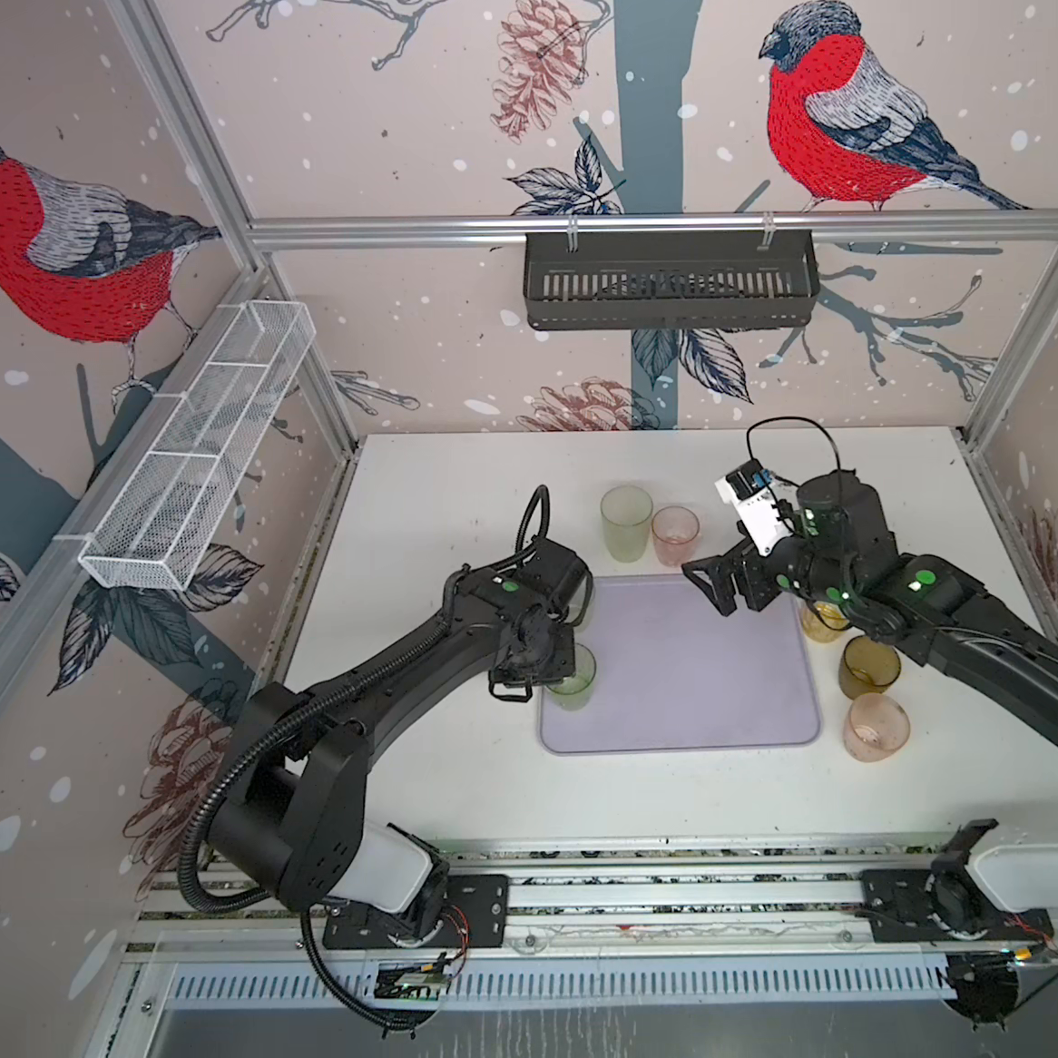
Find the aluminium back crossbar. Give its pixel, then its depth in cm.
(536, 230), 94.5 cm
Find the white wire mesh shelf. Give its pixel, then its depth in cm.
(145, 539), 70.3 cm
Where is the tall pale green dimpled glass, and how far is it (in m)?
(625, 511), 0.986 m
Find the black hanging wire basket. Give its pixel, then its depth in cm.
(573, 281), 95.2 cm
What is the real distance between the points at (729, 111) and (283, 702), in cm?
85.1
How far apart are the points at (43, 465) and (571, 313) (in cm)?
60.9
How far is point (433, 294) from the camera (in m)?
1.05
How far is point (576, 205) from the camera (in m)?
0.95
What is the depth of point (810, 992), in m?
0.70
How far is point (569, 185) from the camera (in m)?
0.93
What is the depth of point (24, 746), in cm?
62.9
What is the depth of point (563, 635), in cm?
78.8
